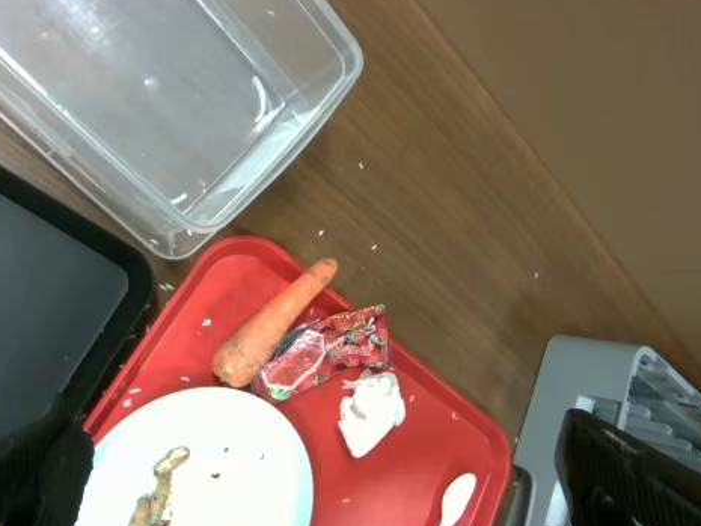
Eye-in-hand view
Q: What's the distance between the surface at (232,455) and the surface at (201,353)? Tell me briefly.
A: I get 8.3cm.
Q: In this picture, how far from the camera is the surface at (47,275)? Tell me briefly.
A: 31.3cm from the camera.
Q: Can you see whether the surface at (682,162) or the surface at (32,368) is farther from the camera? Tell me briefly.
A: The farther one is the surface at (682,162).
